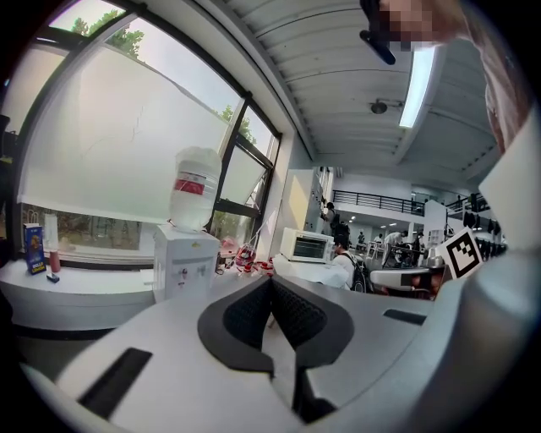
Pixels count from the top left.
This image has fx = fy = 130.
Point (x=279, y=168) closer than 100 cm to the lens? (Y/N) N
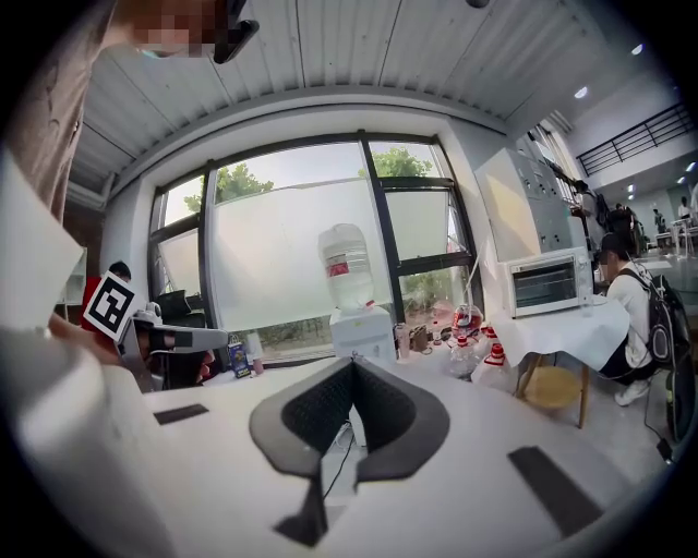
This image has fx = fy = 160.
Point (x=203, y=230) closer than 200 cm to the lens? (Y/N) Y
